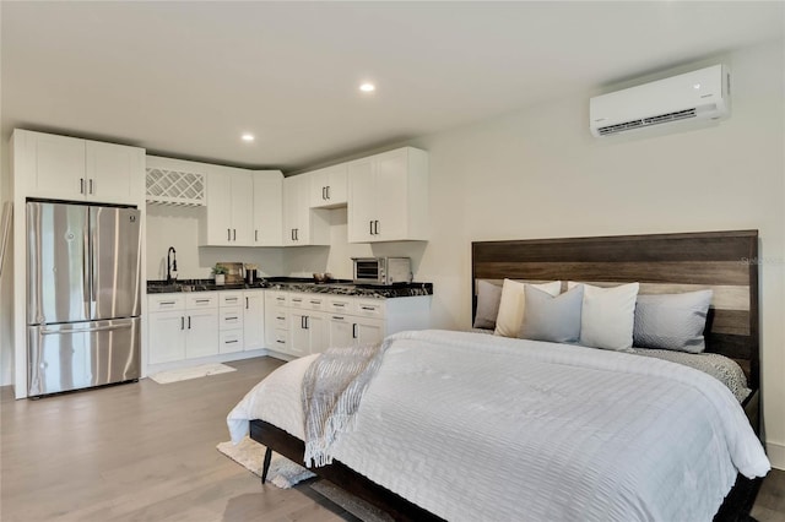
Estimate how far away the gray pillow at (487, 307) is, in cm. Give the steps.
Edge pixels: (489, 280), (486, 329)
Actual size ≈ 40.1 cm
Size in pixels = √((489 − 486)² + (329 − 280)²) = 49 px
Focal length ≈ 460 px
Depth = focal length × actual size ÷ size in pixels = 460 × 40.1 ÷ 49 = 376.4 cm
